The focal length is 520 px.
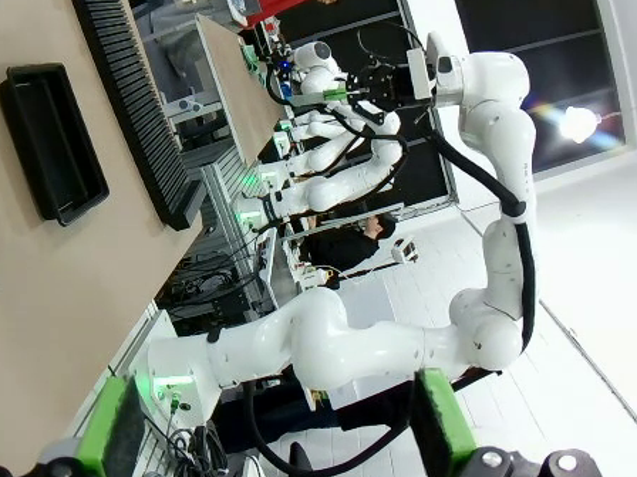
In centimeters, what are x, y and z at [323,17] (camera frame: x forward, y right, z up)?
(482.2, 7.6, 220.7)

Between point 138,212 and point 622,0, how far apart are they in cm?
527.1

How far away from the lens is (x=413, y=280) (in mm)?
4499

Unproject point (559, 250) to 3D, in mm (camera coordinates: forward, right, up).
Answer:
(4067, 2062, -114)

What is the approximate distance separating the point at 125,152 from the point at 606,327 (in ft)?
10.863

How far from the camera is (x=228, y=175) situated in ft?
7.342

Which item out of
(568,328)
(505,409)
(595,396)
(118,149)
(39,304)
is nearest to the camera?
(39,304)

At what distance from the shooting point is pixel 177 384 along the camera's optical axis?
3.085ft

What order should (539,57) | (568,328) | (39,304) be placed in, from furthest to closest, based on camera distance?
(539,57), (568,328), (39,304)

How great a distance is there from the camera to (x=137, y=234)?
30.23 inches

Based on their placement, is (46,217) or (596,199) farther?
(596,199)

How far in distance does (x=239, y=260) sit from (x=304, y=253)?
1.200m

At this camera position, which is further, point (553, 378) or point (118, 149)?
point (553, 378)

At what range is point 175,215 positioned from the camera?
2.944 feet

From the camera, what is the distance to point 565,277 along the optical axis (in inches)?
147.18

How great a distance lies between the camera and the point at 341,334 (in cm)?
91.3

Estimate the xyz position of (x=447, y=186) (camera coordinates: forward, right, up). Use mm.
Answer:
(5394, 1388, 549)

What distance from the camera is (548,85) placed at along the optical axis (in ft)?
16.011

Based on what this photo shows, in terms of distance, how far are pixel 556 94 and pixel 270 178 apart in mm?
3731

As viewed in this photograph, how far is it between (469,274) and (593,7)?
3.231 meters

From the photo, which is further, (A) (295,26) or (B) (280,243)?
(A) (295,26)

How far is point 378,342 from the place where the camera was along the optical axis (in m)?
0.907

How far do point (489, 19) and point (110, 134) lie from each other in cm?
488.4
